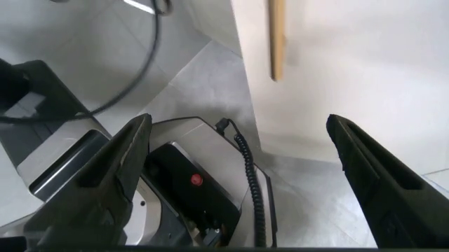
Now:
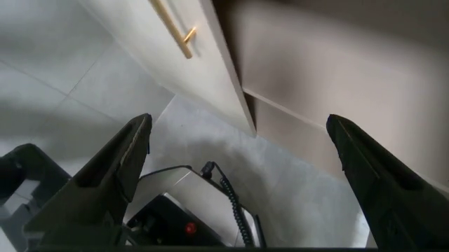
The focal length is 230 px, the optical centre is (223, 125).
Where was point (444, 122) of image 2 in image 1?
out of view
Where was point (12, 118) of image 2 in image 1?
[54, 12]
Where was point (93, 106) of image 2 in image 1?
[132, 25]
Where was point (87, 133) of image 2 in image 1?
[120, 55]
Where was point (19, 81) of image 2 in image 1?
out of view
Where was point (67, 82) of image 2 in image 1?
out of view
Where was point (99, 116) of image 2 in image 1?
[135, 40]
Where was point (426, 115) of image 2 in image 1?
out of view
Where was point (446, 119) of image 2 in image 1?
out of view
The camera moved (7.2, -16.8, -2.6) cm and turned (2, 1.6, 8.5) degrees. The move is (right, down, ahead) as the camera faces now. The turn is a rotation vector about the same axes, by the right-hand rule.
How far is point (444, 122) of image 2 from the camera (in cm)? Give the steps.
Same point in image 1: out of view, so can't triangulate
Depth ≈ 35.5 cm
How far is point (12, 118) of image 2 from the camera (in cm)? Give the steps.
Same point in image 1: (54, 12)
Lens distortion: small
Without the rotation = (54, 12) rotated by (-2, -1.6, -8.5) degrees = (32, 46)
Parallax in y = 46 - 118 = -72 px
Pixels from centre = 46 - 125 = -79 px
Depth = (focal length * move down - pixels from centre * move ahead) / parallax = (230 * (-16.8) - (-79) * (-2.6)) / (-72) = (-3864 - 205.4) / (-72) = -4069.4 / (-72) = 56.5 cm
